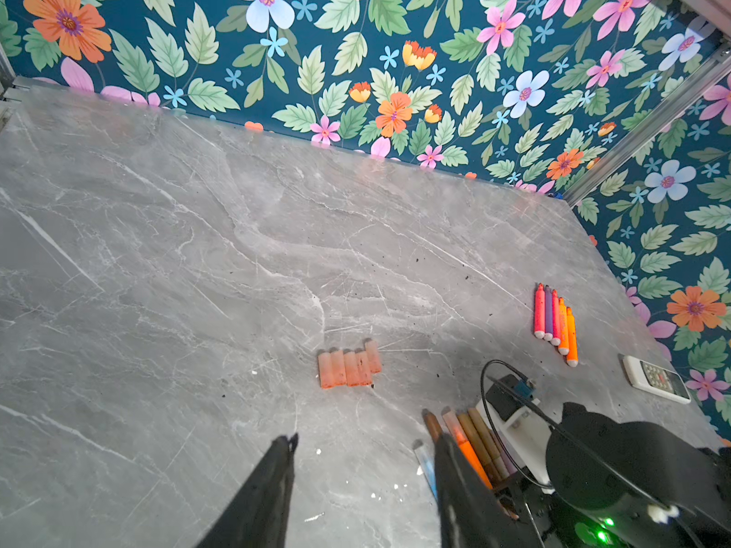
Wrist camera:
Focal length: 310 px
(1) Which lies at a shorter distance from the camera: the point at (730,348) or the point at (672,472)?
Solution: point at (672,472)
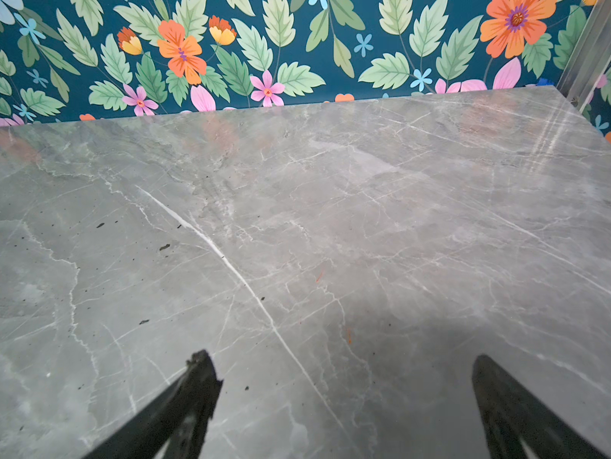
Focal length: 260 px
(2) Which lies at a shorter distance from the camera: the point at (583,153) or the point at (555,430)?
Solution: point at (555,430)
